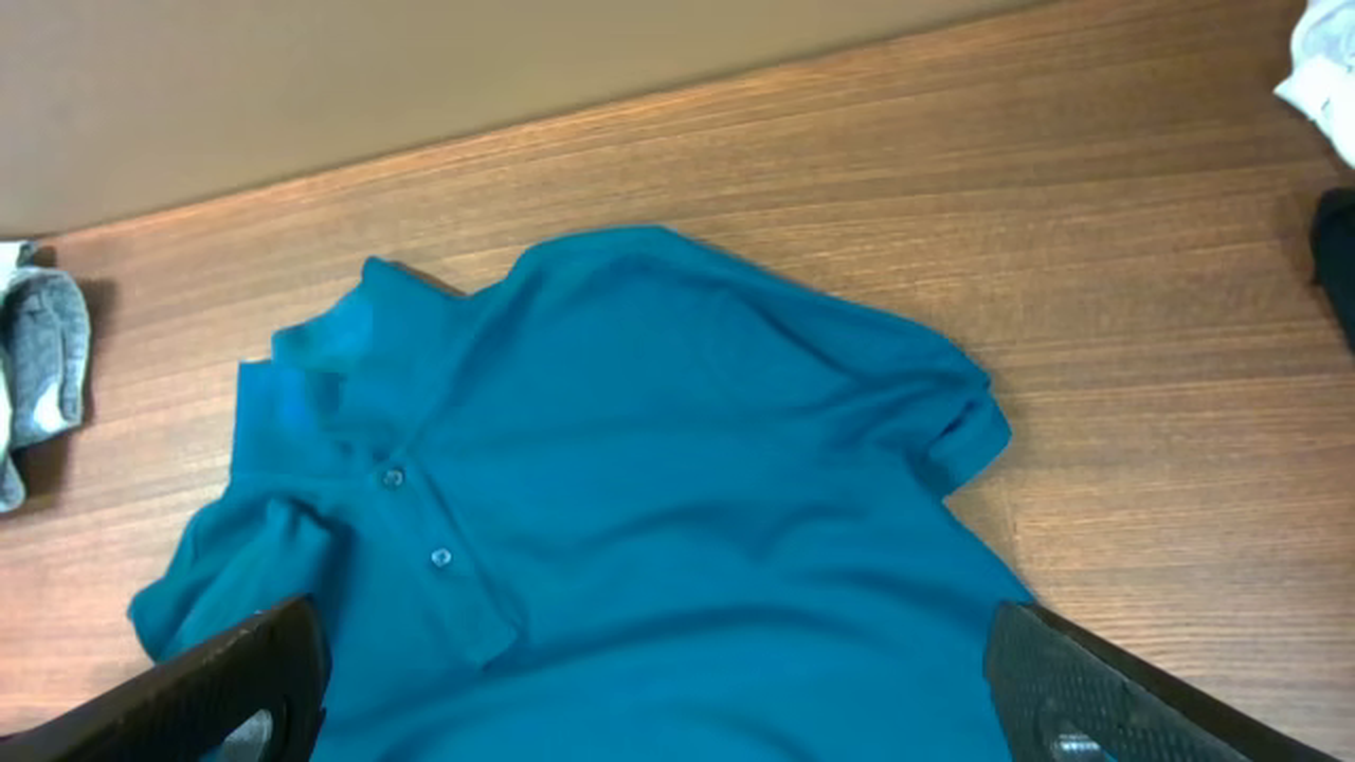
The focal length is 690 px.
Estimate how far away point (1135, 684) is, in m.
0.07
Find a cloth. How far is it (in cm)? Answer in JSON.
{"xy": [595, 473], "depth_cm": 40.1}
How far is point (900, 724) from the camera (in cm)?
33.7
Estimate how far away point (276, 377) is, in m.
0.47
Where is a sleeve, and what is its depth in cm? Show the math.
Pixel: (830, 367)
Opposite edges: (709, 314), (1005, 444)
Size in the image = sqrt((1005 - 709)^2 + (444 - 314)^2) = 323 px
True size ≈ 17.3 cm
Distance = focal length * true size / size in the image = 690 * 17.3 / 323 = 37.0 cm
